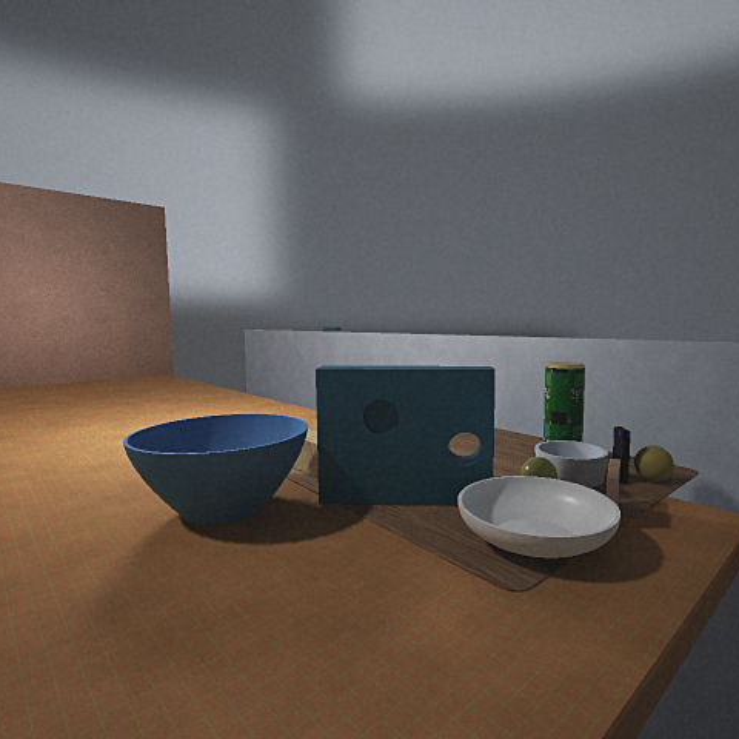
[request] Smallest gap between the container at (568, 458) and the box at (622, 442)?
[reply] 0.4 in.
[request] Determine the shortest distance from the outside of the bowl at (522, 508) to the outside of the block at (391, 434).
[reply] 0.3 in.
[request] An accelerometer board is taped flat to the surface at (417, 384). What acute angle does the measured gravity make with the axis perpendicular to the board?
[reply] 90 degrees.
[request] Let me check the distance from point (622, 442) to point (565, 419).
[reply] 3.6 in.
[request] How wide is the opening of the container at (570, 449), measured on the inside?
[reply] 3.0 in.
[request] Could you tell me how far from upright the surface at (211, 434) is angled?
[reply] 23 degrees.
